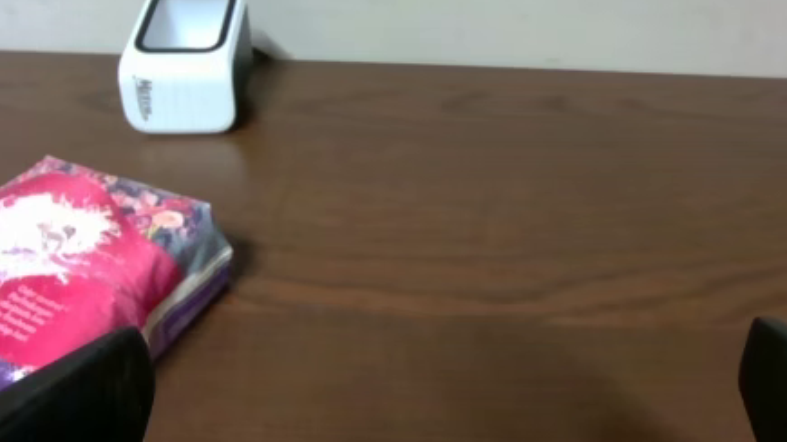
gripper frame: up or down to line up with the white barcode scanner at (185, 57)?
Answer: down
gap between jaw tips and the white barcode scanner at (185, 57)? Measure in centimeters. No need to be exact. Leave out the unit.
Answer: 42
